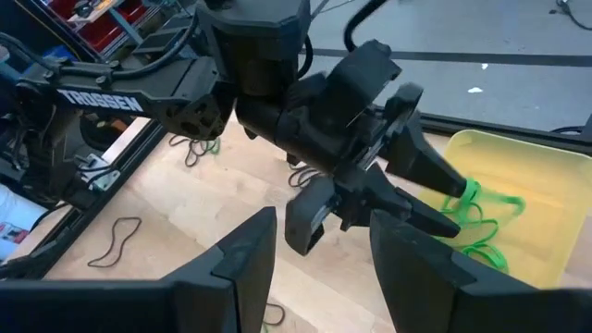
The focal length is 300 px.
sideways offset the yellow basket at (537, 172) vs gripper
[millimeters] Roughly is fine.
248 millimeters right
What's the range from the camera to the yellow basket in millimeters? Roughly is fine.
318 millimeters
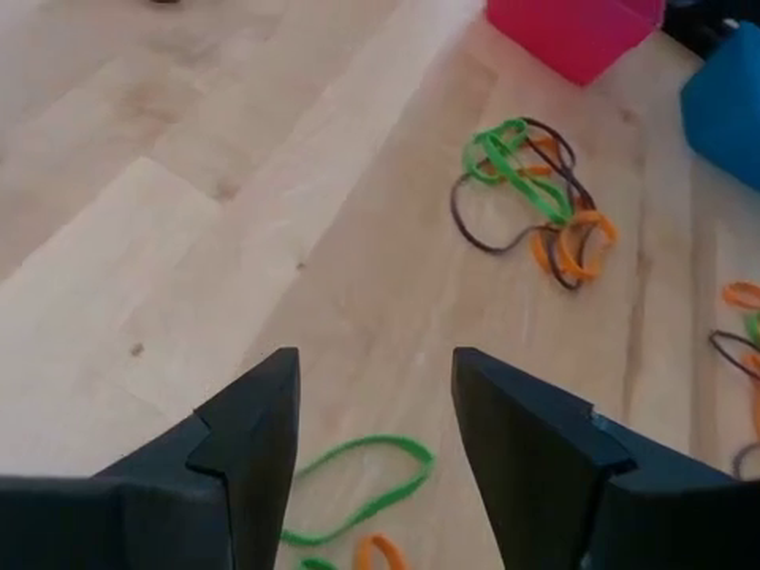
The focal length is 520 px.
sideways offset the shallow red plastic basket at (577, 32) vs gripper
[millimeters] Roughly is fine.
183 millimeters right
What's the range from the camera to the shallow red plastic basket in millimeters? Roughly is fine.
402 millimeters
